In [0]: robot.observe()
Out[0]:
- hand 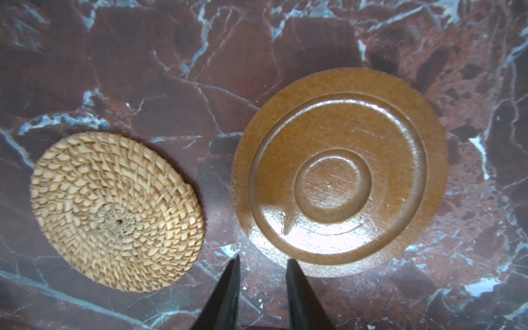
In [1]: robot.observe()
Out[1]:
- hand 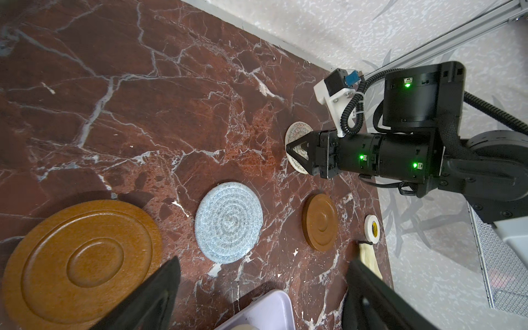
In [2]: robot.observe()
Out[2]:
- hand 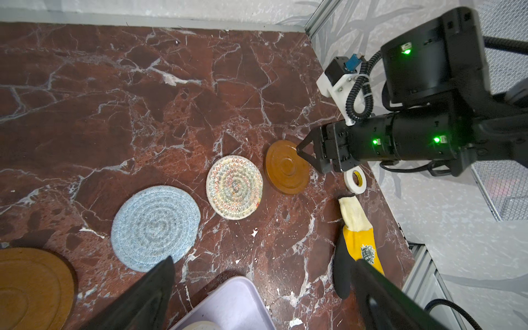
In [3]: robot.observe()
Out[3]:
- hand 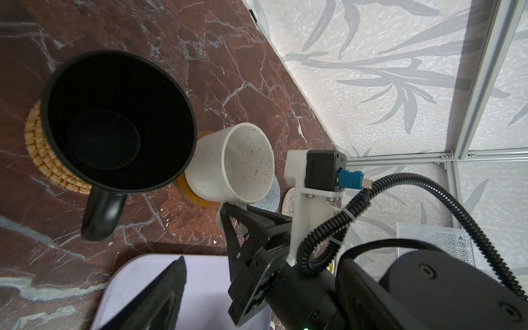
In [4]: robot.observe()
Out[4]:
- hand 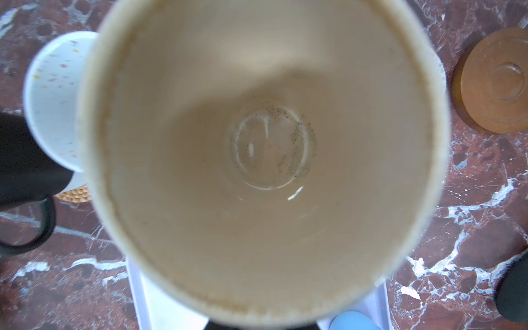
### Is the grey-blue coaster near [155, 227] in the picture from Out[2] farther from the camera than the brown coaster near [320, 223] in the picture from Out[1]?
No.

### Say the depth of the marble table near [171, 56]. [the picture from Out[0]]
92 mm.

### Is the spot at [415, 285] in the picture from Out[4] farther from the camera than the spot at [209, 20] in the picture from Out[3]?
No.

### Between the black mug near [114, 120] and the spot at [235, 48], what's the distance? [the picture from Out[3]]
247 mm.

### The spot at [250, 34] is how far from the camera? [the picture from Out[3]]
382 mm.

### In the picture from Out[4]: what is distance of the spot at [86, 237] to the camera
241 mm.

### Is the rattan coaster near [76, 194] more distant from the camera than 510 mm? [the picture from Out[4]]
No.

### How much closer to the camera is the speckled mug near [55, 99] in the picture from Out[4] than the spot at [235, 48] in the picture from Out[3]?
210 mm.

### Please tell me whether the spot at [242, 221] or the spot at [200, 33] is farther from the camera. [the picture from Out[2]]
The spot at [200, 33].

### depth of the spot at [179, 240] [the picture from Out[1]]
229 mm.

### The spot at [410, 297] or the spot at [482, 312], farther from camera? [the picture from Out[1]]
The spot at [410, 297].

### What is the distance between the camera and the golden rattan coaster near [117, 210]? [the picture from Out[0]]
114 mm.

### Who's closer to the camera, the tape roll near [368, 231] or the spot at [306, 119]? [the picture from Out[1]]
The spot at [306, 119].

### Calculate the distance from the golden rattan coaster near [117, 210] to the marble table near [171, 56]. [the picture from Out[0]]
91 mm.

